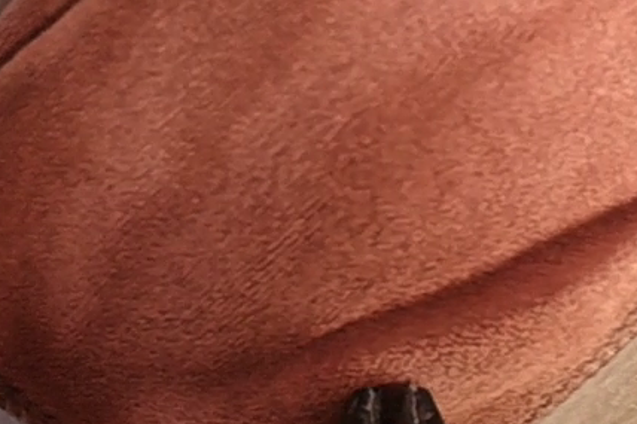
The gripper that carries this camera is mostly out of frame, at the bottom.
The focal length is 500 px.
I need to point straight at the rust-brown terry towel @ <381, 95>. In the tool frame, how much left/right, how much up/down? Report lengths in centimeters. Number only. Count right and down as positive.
(-0.2, -5.6)
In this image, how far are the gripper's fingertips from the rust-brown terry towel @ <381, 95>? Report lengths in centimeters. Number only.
6.4
